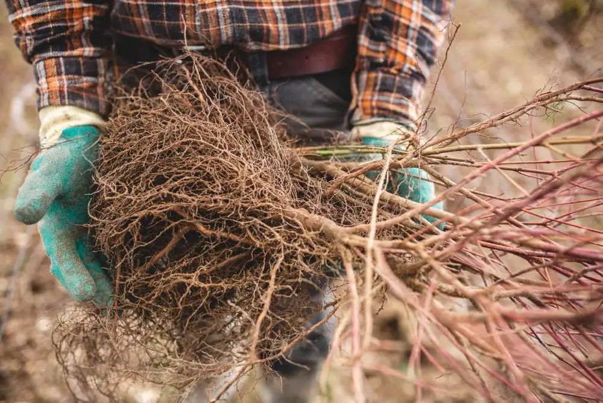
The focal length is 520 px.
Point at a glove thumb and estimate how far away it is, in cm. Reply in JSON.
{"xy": [36, 193], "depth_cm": 52.7}
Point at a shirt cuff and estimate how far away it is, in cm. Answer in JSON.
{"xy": [72, 83], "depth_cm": 60.7}
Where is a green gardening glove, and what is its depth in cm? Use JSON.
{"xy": [66, 212], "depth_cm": 58.3}
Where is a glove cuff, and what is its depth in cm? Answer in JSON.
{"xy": [64, 122], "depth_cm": 60.2}
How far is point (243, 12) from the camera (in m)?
0.58
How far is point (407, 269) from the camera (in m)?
0.45
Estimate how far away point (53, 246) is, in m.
0.57
